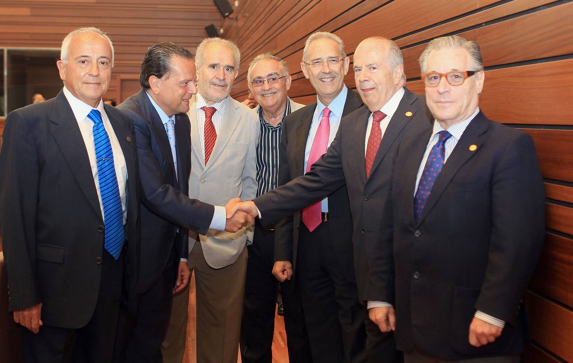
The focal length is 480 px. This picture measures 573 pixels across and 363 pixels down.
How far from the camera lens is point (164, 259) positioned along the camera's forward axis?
2340 millimetres

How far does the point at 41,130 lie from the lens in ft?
5.95

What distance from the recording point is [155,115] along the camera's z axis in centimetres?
240

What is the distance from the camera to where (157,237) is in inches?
92.1

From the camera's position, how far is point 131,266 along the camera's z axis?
2.08 m

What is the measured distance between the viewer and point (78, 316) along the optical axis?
1.86m

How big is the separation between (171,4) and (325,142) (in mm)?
8568

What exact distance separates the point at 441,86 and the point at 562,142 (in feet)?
1.33

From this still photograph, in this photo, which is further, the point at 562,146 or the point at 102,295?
the point at 102,295

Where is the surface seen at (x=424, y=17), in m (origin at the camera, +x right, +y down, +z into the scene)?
(0.66, -0.78, 2.29)

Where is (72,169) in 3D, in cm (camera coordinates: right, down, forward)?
(-82, -5, 184)

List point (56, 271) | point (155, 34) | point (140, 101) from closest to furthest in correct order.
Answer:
1. point (56, 271)
2. point (140, 101)
3. point (155, 34)

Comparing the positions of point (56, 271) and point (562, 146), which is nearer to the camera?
point (562, 146)

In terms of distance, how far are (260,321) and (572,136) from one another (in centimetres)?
193

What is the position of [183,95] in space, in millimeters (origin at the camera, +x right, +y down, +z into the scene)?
(-520, -433, 2426)

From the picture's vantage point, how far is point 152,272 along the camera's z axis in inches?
89.3

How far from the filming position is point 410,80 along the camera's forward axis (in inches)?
99.4

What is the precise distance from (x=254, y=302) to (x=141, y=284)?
78cm

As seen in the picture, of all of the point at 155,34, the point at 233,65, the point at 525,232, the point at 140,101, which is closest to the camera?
the point at 525,232

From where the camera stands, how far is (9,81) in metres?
10.0

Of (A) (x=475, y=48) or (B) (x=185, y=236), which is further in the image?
(B) (x=185, y=236)

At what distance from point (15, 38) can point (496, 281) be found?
10815mm

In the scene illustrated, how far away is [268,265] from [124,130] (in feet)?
3.84
